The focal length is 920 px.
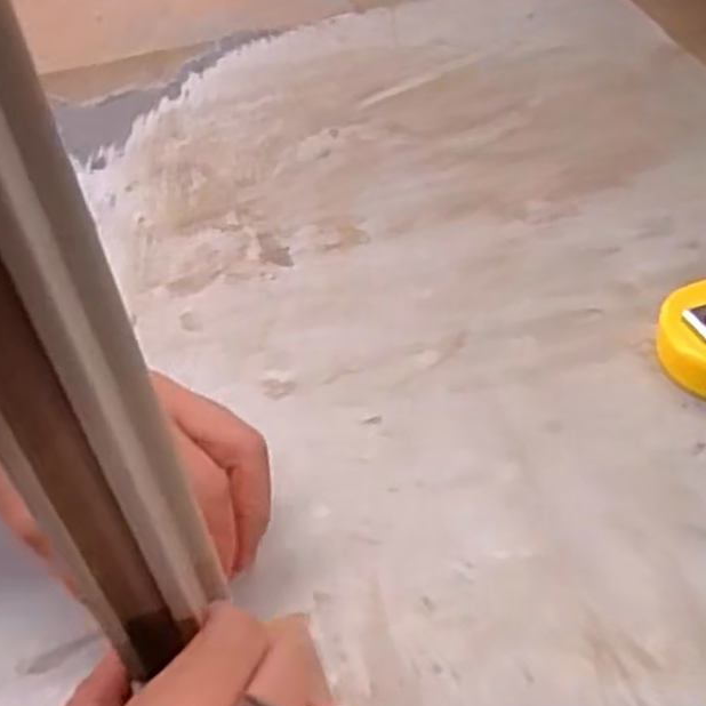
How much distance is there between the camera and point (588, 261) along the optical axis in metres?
0.51

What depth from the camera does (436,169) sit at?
1.904 ft

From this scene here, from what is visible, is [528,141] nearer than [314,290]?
No

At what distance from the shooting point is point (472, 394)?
46.2cm

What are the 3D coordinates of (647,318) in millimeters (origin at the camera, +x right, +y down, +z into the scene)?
(151, -20, 475)

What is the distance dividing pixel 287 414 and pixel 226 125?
259 mm

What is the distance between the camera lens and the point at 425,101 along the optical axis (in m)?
0.63

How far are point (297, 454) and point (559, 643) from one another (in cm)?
14.0

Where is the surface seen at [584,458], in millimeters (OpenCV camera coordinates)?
(105, 46, 431)

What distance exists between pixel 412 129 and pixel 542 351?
0.21 m

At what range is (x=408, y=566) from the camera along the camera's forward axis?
409 mm

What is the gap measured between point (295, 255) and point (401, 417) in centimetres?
13.0

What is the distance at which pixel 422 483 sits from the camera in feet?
1.42

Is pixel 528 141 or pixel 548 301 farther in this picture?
pixel 528 141

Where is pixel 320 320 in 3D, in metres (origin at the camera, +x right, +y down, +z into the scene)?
(-0.017, -0.020, 0.499)

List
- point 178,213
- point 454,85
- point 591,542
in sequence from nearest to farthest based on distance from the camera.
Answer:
point 591,542, point 178,213, point 454,85

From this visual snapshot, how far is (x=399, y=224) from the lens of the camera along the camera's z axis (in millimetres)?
545

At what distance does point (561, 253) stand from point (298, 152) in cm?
19.3

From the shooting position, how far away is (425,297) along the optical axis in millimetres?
505

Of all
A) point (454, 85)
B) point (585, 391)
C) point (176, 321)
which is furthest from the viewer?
point (454, 85)

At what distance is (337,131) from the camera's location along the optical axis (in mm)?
615

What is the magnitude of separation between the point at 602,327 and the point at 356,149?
8.45 inches

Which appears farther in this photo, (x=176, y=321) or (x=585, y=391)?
(x=176, y=321)
